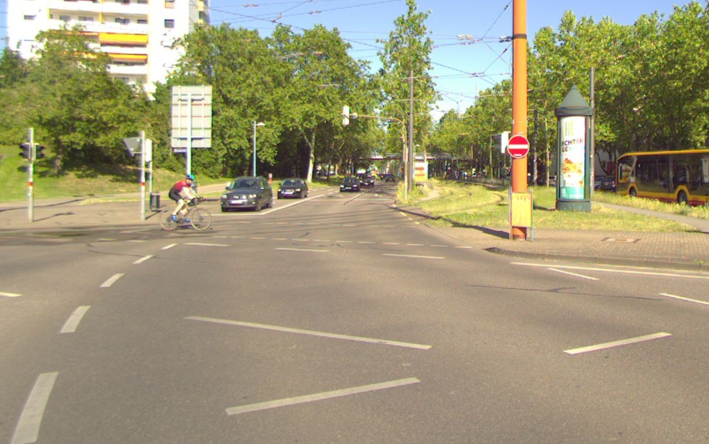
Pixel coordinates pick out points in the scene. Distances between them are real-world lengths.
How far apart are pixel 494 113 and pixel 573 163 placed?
1886 inches

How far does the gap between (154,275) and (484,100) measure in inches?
2670

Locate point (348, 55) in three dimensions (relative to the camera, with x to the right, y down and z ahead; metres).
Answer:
(-0.69, -19.71, 75.82)

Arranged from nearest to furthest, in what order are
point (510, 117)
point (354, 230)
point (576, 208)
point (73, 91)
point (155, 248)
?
1. point (155, 248)
2. point (354, 230)
3. point (576, 208)
4. point (73, 91)
5. point (510, 117)

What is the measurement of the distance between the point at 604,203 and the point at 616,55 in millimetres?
27064

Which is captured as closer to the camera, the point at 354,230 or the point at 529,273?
the point at 529,273

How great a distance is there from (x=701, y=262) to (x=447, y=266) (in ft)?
16.2

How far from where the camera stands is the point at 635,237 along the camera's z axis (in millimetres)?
15152

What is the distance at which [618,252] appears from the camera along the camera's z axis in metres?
12.0

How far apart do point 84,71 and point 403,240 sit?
40191 millimetres

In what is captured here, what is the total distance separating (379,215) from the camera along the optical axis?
24.7 m

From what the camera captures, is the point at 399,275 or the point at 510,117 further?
the point at 510,117

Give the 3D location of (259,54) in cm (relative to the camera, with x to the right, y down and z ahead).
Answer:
(-1140, -1979, 7709)

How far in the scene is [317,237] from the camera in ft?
54.5

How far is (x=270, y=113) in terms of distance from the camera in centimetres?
7841

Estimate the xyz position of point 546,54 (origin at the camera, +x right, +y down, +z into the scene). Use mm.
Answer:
(16512, -13903, 50666)

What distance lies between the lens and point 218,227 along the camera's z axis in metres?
19.7

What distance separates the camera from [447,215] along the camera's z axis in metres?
23.2

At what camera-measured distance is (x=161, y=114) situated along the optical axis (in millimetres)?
65508

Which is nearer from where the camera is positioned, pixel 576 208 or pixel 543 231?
pixel 543 231

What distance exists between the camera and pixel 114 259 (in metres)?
12.3

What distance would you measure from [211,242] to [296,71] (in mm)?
64160

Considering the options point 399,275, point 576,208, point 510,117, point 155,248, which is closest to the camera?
point 399,275
